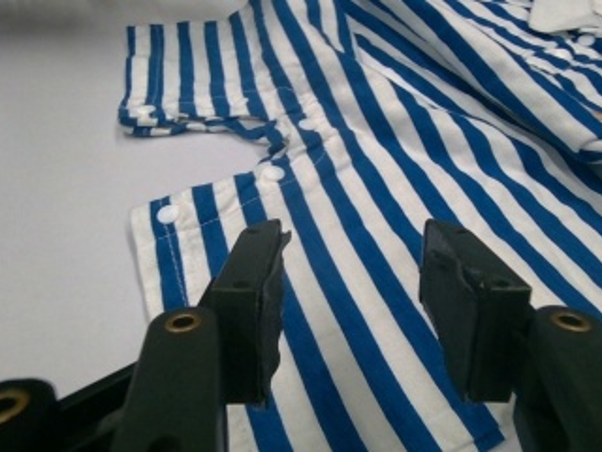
What is the depth value of the point at 380,279? Tell me briefly.
=> The point at 380,279 has a depth from the camera of 14.6 cm.
Along the viewing direction, how far away is the point at 110,32? Tell me briefly.
=> Looking through the camera, the point at 110,32 is about 29.2 cm away.
camera to the point at 87,202 distance pls
Tell me briefly.
=> The point at 87,202 has a depth from the camera of 18.2 cm.
